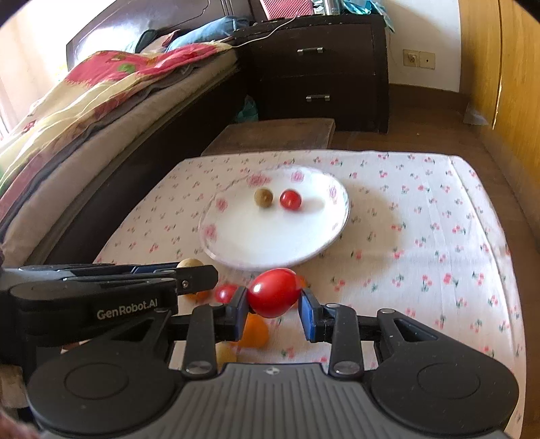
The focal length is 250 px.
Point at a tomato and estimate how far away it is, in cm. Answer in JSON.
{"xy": [274, 292], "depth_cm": 13.4}
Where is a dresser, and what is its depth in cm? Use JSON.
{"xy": [338, 67], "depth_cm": 75.6}
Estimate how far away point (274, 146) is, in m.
0.483
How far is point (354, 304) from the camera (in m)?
0.230
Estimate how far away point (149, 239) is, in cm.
35.7
